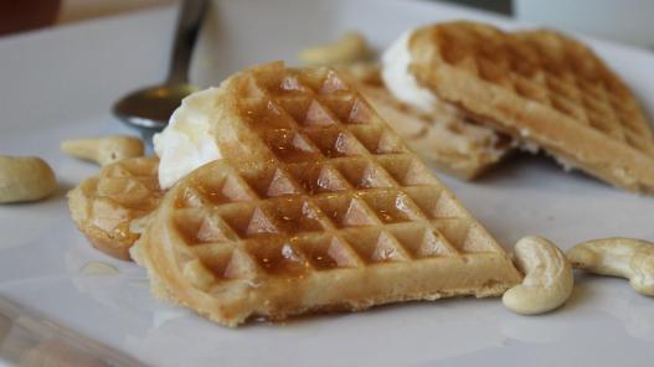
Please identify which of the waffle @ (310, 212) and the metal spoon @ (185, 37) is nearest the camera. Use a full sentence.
For the waffle @ (310, 212) versus the metal spoon @ (185, 37), closer to the camera is the waffle.
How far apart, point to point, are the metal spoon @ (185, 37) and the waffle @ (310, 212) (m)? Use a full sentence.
The distance of the metal spoon @ (185, 37) from the waffle @ (310, 212) is about 0.153m.
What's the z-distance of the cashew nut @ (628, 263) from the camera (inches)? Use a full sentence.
The cashew nut @ (628, 263) is at a depth of 18.7in.
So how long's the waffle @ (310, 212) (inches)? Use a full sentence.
The span of the waffle @ (310, 212) along its longest direction is 3.6in.
